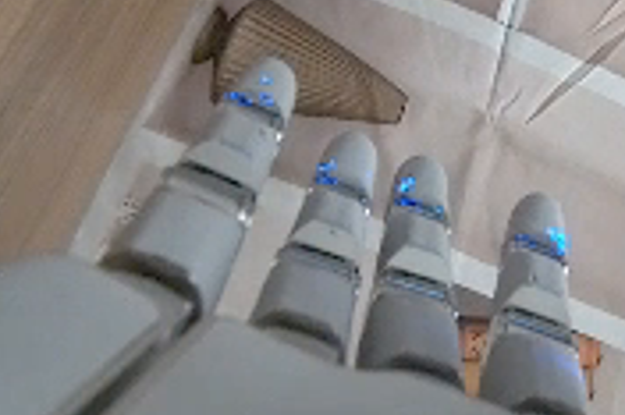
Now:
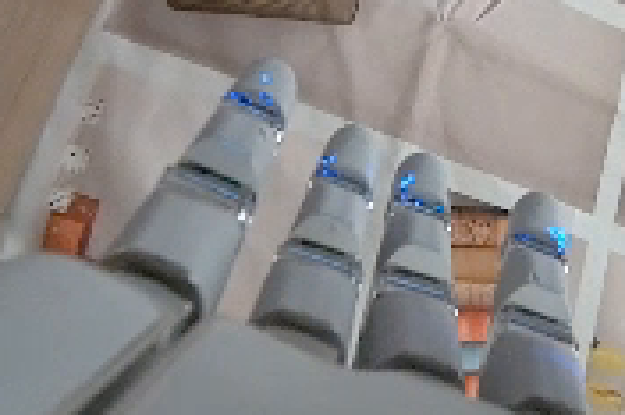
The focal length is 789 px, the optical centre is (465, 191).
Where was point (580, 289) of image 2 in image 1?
out of view
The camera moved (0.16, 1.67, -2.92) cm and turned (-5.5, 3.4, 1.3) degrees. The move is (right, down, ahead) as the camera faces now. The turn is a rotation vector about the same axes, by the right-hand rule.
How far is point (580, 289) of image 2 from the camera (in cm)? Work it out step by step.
Same point in image 1: out of view, so can't triangulate
Depth by eye ≈ 54.3 cm
